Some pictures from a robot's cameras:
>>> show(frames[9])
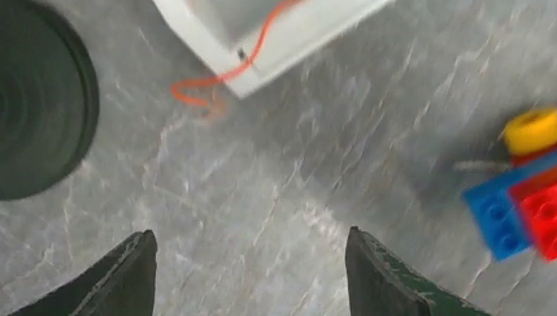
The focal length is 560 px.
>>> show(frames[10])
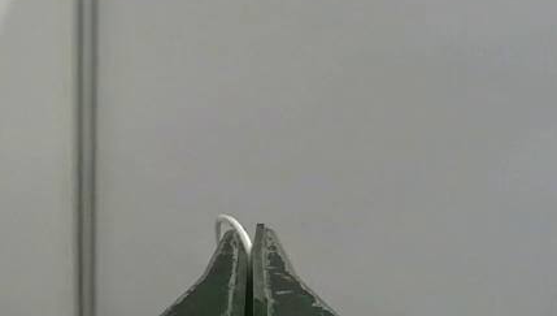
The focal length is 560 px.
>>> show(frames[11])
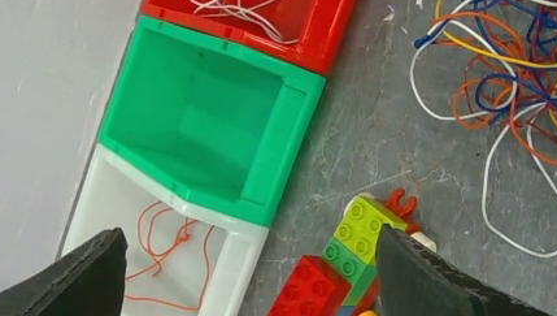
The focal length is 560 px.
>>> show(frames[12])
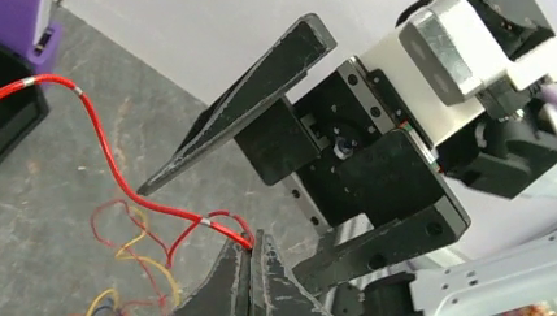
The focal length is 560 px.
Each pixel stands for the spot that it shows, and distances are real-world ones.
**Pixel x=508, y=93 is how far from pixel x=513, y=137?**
5.4 inches

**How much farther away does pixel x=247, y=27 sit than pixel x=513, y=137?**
17.7 inches

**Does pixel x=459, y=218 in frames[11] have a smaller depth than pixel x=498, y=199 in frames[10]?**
yep

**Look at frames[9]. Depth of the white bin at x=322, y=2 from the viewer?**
9.9 inches

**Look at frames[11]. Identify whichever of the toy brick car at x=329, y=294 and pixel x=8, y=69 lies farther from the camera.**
pixel x=8, y=69

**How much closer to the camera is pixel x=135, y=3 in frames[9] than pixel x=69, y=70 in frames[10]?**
22.3 inches

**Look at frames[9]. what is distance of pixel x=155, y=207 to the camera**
12.5 inches

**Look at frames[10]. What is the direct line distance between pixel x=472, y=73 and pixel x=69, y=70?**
23.2 inches

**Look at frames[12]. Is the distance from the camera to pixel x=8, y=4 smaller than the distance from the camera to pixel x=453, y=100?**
nope

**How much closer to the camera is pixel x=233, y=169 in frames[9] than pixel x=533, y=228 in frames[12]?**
24.1 inches

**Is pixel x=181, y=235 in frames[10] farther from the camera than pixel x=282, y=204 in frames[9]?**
yep

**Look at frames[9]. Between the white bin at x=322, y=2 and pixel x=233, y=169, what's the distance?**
4.2 inches

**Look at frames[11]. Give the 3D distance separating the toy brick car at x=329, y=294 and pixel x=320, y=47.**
7.0 inches

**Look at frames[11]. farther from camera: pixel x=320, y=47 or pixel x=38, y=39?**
pixel x=38, y=39

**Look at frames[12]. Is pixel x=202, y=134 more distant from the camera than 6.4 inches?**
yep

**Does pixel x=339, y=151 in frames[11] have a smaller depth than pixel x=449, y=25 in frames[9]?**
nope

